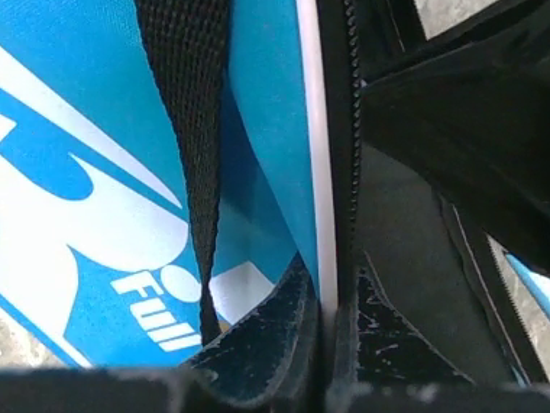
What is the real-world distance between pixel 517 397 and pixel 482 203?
0.13m

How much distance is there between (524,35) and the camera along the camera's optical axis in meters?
0.12

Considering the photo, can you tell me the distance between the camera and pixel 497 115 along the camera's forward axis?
14.0 centimetres

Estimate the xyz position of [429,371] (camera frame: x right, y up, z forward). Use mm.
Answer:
(19, -21, 77)

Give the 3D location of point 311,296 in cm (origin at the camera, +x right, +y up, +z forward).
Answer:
(0.7, -1.6, 11.0)

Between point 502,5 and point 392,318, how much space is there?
0.09 m

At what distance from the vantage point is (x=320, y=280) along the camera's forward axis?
4.47 inches

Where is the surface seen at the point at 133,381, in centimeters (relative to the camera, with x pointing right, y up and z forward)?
(-0.8, -1.0, 3.6)

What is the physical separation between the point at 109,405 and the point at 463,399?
0.062ft

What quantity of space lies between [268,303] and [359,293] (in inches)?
0.65

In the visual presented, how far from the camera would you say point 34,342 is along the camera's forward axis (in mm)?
279

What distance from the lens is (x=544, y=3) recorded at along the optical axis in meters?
0.12

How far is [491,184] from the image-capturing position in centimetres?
15.6

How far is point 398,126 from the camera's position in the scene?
169 millimetres

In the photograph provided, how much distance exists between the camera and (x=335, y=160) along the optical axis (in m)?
0.11

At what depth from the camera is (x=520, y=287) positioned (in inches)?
13.52

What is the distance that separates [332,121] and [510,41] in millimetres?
51
